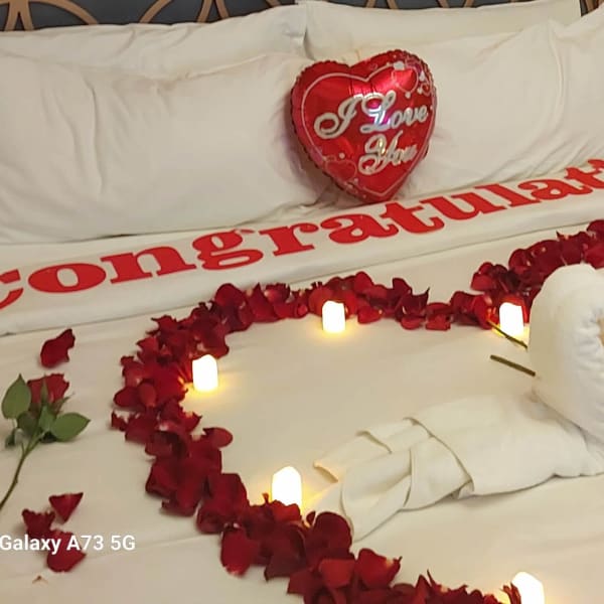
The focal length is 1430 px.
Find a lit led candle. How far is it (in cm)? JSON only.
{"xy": [287, 486], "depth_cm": 176.0}
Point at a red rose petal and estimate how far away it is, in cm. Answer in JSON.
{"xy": [238, 551], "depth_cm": 168.5}
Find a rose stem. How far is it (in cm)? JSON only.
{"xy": [512, 364], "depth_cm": 201.6}
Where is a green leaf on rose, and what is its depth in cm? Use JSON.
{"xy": [68, 426], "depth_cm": 190.1}
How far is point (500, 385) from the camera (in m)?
1.990
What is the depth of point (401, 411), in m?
1.948
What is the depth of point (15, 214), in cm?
240.2
